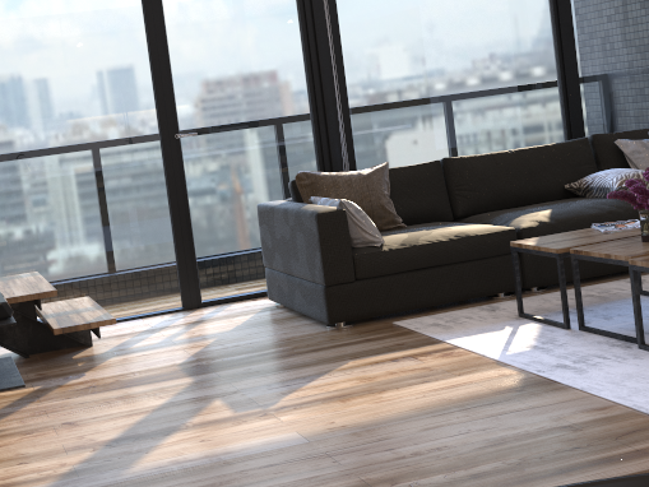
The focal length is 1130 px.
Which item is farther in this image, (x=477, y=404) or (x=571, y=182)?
(x=571, y=182)

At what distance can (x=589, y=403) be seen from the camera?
388 centimetres

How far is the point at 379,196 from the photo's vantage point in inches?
241

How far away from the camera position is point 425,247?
222 inches

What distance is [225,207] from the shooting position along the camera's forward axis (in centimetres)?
662

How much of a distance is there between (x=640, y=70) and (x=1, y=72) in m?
4.09

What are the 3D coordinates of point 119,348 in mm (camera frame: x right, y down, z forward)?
(-1034, 531, 5659)

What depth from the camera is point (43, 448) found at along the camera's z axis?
4.02 metres

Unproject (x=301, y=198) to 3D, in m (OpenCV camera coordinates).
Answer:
(-0.13, -0.25, 6.18)

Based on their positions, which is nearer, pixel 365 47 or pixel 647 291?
pixel 647 291

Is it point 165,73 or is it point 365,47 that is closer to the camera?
point 165,73

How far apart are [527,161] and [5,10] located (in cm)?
308

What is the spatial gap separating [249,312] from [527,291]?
1486 mm

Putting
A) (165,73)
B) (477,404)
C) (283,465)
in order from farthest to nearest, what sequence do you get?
(165,73) > (477,404) > (283,465)

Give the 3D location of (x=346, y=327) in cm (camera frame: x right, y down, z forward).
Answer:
(10, 40, 554)

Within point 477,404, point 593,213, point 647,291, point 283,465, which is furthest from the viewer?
point 593,213

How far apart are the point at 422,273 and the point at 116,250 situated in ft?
5.99

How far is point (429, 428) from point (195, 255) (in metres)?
3.04

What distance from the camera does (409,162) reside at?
701 centimetres

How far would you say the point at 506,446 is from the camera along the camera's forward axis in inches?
139

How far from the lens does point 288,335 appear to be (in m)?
5.51

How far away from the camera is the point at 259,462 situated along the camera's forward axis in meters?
3.61

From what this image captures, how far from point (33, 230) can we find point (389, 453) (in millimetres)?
3292
